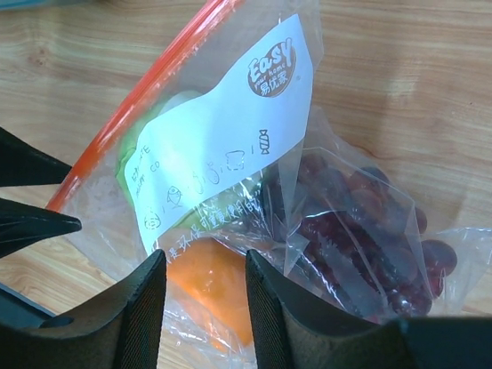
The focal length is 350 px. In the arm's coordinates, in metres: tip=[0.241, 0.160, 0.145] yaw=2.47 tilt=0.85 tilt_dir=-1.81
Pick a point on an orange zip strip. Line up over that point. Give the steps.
Orange zip strip: at (173, 58)
Where the gripper would land: (251, 235)
Gap right in the image ≈ -0.038 m
Gap up in the image ≈ 0.100 m
Image right, in the arm's axes = (cos(yaw), sin(yaw)) = (cos(2.47), sin(2.47)) = (-0.783, 0.622)
Image up, in the arm's axes = (-sin(yaw), cos(yaw)) = (-0.622, -0.783)
Move = gap right * image right + gap up * image up = -0.038 * (-0.783, 0.622) + 0.100 * (-0.622, -0.783) = (-0.032, -0.102) m
Target = tip + move = (0.241, 0.160) + (-0.032, -0.102) = (0.209, 0.058) m
Length of the move = sqrt((-0.032)^2 + (-0.102)^2) = 0.107 m
Lined up before the move (within 0.02 m)? 0.107 >= 0.02, so no
